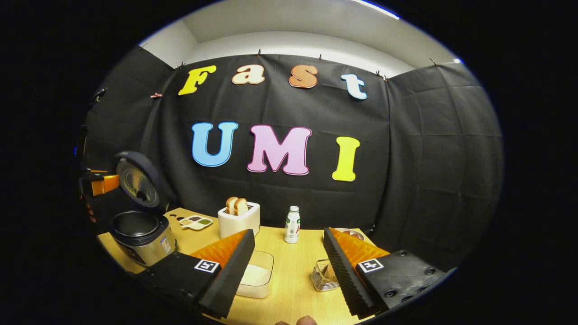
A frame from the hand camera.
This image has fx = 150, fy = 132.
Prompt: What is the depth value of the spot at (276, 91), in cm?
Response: 84.3 cm

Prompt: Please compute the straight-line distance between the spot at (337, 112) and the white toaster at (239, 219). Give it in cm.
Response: 90.7 cm

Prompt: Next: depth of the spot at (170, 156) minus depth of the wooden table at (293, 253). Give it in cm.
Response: 21.0 cm

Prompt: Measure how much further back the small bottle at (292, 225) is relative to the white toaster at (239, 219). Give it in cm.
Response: 7.8 cm

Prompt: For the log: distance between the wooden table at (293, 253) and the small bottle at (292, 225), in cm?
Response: 14.0 cm

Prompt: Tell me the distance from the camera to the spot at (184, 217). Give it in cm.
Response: 64.9 cm

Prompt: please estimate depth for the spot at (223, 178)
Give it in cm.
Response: 81.3 cm

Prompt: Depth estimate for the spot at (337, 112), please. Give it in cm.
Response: 88.3 cm

